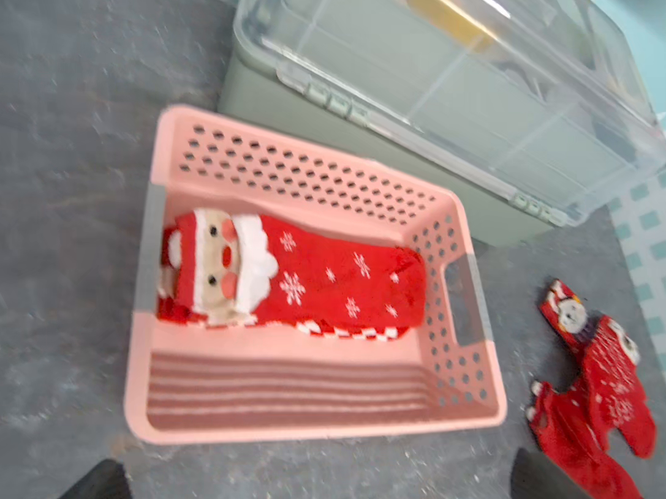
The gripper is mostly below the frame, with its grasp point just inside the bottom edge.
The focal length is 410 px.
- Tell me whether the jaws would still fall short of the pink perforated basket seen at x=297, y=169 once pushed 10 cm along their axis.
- yep
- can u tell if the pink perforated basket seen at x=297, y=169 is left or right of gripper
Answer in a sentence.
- For alignment with the pink perforated basket seen at x=297, y=169, the direction of travel is left.
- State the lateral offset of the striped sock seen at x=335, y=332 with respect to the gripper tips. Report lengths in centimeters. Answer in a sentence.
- The lateral move that lines the hand up with the striped sock seen at x=335, y=332 is 1.6 cm to the right.
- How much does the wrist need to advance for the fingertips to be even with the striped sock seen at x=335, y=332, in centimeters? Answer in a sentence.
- Along where the gripper points, the separation between its tips and the striped sock seen at x=335, y=332 is 23.7 cm.
